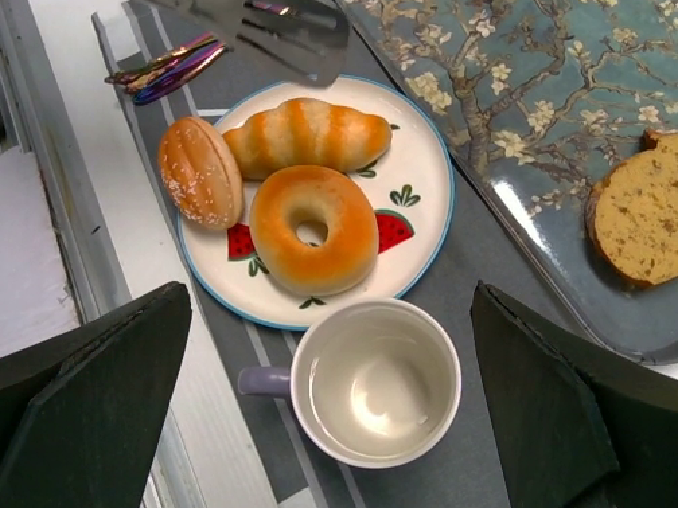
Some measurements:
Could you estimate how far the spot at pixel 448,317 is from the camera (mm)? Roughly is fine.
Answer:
I'd say 357 millimetres.
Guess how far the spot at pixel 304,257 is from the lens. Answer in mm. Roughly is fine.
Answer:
Looks like 346 millimetres.
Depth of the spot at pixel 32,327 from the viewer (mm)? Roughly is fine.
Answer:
That's 407 millimetres.
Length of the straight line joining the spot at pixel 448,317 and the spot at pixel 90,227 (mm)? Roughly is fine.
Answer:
Somewhere around 294 millimetres.
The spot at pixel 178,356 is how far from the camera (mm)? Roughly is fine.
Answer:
It's roughly 141 millimetres from the lens.
